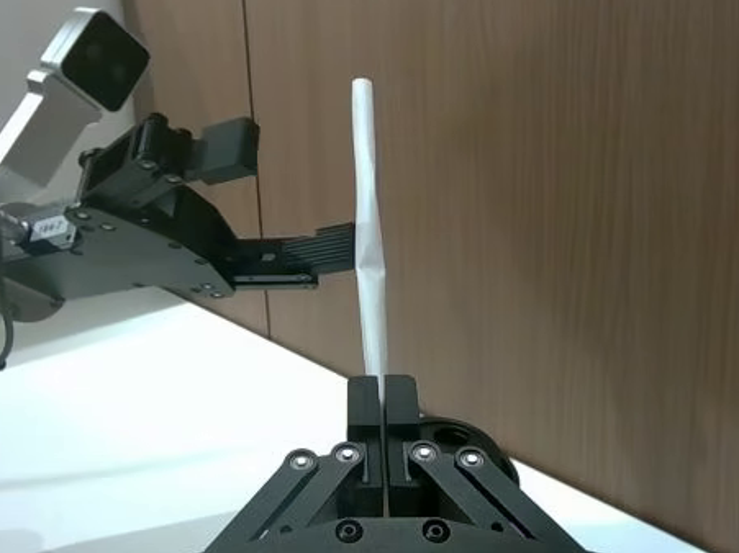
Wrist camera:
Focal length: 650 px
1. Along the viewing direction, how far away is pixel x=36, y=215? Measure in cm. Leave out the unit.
26.2
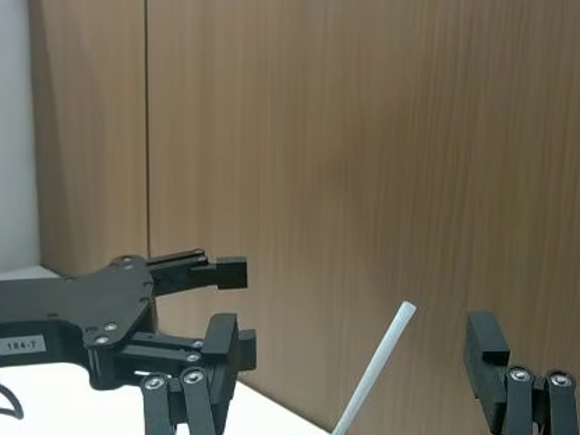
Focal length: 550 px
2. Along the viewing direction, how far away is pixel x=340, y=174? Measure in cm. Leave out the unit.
48.2
